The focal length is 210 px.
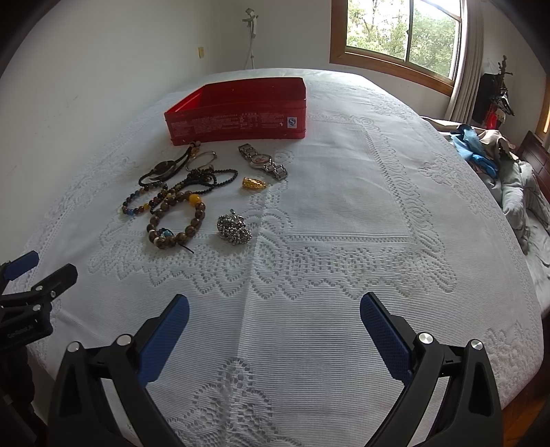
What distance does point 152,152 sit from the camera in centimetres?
33.3

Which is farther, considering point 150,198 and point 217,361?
point 150,198

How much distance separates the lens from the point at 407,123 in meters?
0.391

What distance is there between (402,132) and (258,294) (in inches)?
17.05

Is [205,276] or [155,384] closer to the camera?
[155,384]

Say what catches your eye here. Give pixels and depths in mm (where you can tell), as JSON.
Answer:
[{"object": "window", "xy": [402, 34]}, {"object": "multicoloured bead bracelet", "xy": [138, 209]}, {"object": "white lace cloth", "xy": [344, 224]}, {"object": "open red tin box", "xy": [237, 119], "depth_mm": 295}, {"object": "black bead necklace", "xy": [213, 181]}, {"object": "gold pendant", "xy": [253, 183], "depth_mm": 238}]

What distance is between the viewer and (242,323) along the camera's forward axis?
14.5 centimetres

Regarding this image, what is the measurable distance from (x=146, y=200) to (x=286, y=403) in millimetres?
272

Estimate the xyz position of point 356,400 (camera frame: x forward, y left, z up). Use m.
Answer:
(0.102, -0.056, -0.112)

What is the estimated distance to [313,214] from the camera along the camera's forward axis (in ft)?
0.690

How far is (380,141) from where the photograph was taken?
31.3 cm

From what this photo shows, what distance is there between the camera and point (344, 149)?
0.955 feet

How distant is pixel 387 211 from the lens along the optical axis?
0.684 feet

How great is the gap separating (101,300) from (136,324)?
0.196 ft

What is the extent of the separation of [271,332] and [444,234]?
0.214 meters

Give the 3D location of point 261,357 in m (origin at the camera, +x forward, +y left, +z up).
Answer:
(0.128, 0.009, -0.085)

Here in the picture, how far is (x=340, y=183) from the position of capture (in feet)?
0.788

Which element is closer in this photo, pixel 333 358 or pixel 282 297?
pixel 333 358
